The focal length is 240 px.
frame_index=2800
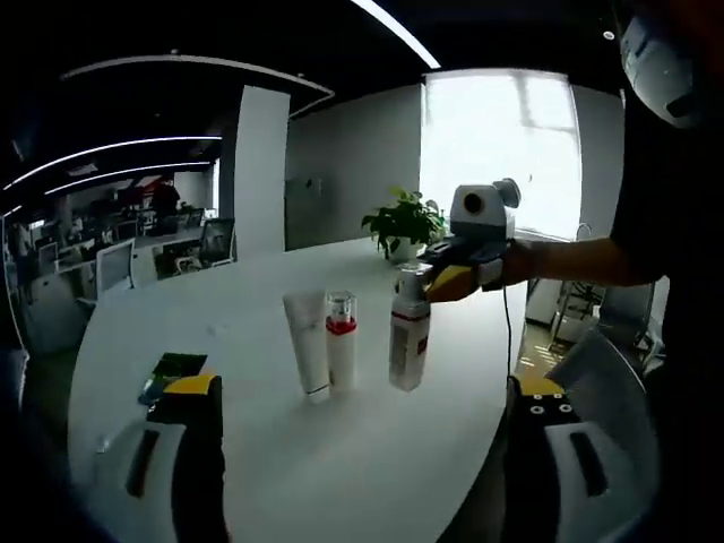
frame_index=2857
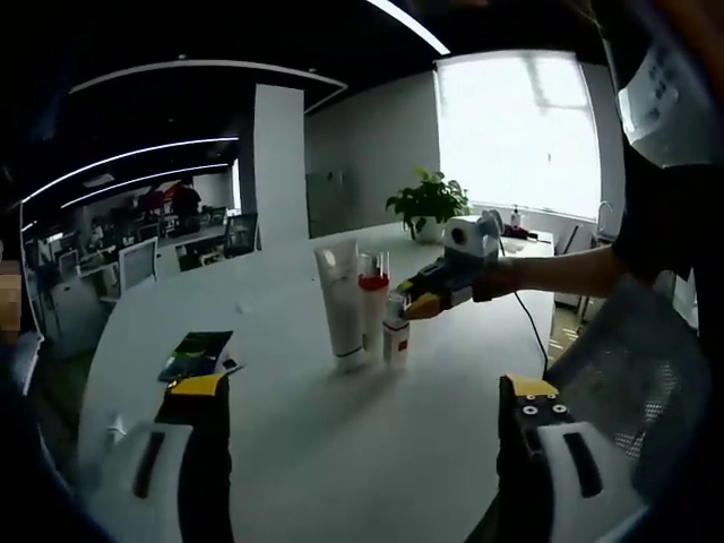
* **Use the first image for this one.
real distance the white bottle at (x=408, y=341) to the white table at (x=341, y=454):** 0.6 feet
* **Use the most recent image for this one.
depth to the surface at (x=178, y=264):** 5.8 feet
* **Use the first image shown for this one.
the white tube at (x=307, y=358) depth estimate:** 1.0 feet
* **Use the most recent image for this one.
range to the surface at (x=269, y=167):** 8.4 feet
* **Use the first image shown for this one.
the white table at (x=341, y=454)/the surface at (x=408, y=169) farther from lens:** The surface at (x=408, y=169)
